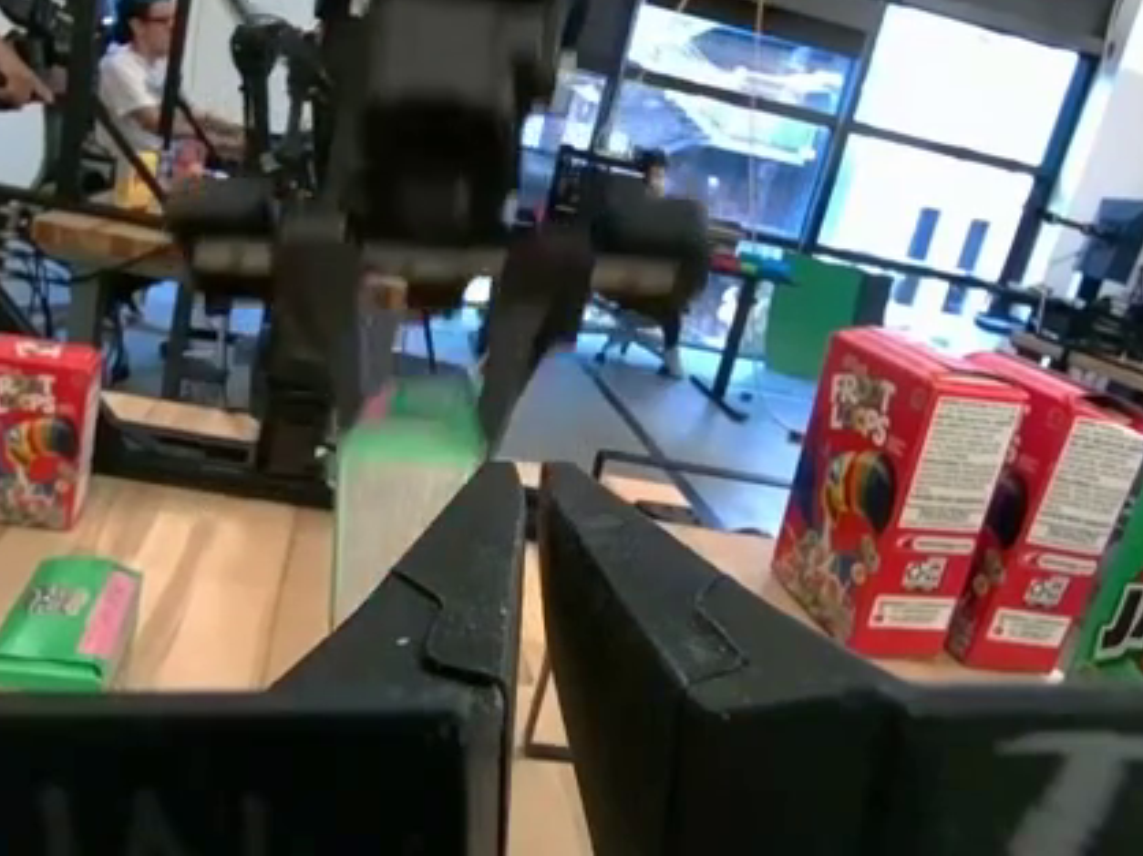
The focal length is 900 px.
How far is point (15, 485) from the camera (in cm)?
59.7
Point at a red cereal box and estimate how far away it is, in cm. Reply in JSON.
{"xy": [1084, 441], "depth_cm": 35.4}
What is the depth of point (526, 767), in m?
0.478
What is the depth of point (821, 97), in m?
4.425
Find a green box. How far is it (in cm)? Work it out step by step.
Location: (64, 638)
Edge pixels: (4, 623), (135, 623)
Size in pixels = 135 − 4 = 131 px
Physical size ≈ 4.4 cm
Depth = focal length × physical size / size in pixels = 900 × 4.4 / 131 = 30.2 cm
